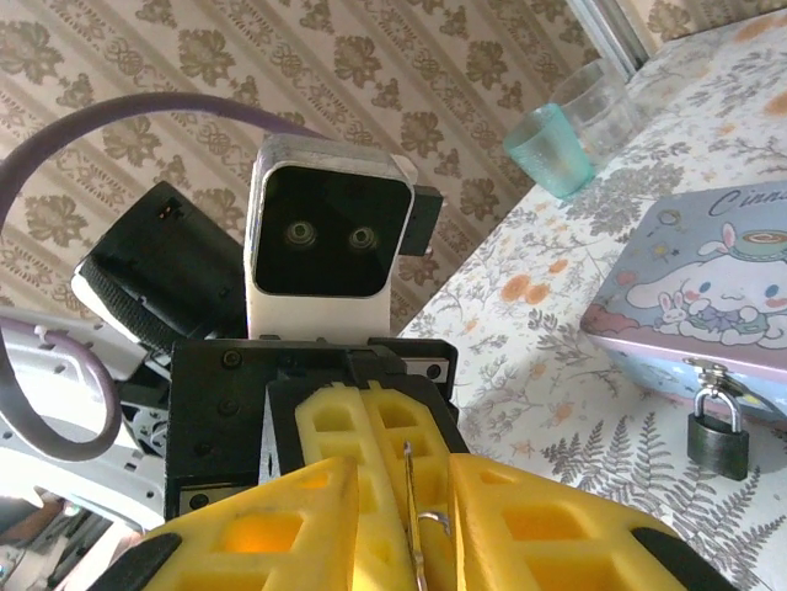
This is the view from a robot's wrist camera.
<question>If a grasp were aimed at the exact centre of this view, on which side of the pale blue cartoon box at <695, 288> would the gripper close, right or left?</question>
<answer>left</answer>
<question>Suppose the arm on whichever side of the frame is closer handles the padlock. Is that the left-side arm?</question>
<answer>no</answer>
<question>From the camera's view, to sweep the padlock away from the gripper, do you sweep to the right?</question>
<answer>yes</answer>
